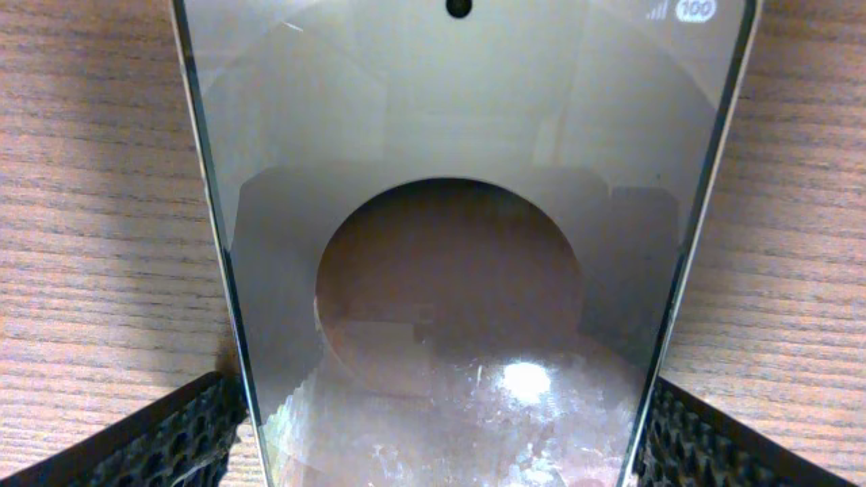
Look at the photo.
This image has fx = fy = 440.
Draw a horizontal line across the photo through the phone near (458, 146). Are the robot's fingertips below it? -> Yes.
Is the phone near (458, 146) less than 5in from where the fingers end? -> Yes.
